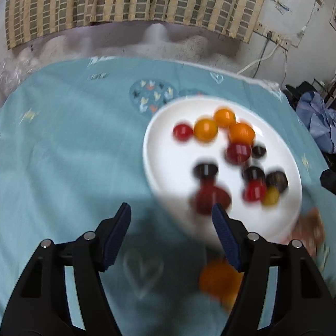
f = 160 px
Depth check: is the white plate at pixel (x=165, y=160) in front of point (x=270, y=95) from the camera's point of view?
(A) No
(B) Yes
B

From where this photo was taken, how far away is point (x=293, y=108)?
(A) 777 mm
(B) 381 mm
(C) 1586 mm
A

From where this photo was taken, how far away is point (x=249, y=100)?
(A) 347 mm
(B) 212 mm
(C) 129 mm
A

Can you tell if point (x=186, y=61) is more than 1100 mm away from the camera?
(A) No
(B) Yes
A

